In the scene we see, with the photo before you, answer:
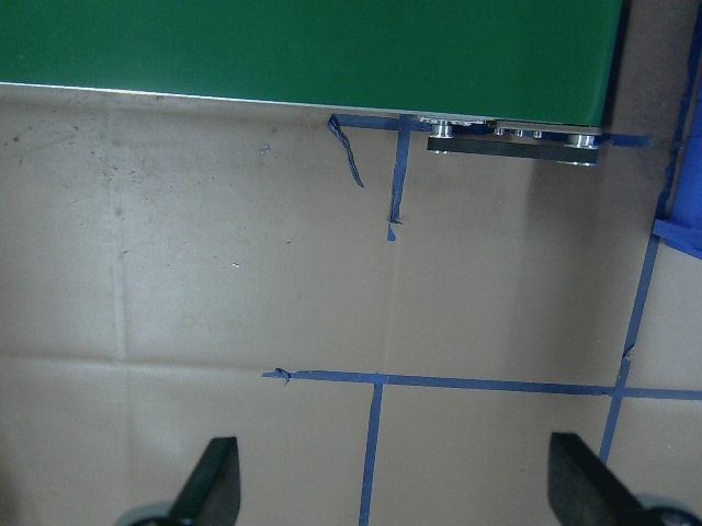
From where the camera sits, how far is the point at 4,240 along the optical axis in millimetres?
454

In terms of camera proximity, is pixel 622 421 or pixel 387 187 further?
pixel 622 421

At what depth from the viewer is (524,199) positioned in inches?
17.82

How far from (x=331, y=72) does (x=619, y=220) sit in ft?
0.95

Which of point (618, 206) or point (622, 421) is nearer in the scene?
point (618, 206)

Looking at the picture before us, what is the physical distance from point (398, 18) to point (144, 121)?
22.8cm

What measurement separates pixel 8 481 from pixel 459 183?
0.54 metres

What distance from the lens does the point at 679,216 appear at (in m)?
0.45

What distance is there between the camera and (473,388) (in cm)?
50.0

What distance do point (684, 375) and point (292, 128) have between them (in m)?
0.45

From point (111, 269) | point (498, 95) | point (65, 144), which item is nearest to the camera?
point (498, 95)

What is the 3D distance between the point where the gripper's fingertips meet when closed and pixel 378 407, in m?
0.35

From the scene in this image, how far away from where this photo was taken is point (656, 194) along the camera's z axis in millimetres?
453

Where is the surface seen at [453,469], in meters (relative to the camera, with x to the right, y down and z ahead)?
(0.103, 0.212, 0.523)

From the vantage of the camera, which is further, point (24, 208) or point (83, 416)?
point (83, 416)

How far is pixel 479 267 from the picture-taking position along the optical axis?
468 millimetres

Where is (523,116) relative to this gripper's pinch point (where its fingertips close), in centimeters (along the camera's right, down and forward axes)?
(11.0, -16.2, 20.5)

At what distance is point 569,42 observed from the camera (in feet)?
1.17

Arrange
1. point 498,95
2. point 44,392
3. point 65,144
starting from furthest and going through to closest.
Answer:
point 44,392
point 65,144
point 498,95

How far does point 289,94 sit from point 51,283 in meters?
0.29

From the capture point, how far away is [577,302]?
0.48m

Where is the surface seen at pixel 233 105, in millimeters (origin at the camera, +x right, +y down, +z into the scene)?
(-101, -132, 429)

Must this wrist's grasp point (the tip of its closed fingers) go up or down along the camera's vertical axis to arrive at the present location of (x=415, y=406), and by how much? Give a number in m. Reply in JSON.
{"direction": "down", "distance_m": 0.084}

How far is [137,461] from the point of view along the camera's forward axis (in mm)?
515

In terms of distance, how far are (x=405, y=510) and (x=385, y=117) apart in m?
0.40

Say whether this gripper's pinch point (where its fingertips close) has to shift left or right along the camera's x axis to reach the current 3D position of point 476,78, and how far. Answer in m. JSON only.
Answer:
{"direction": "right", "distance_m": 0.075}

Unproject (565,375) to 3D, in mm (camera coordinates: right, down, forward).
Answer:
(207, 110, 497)
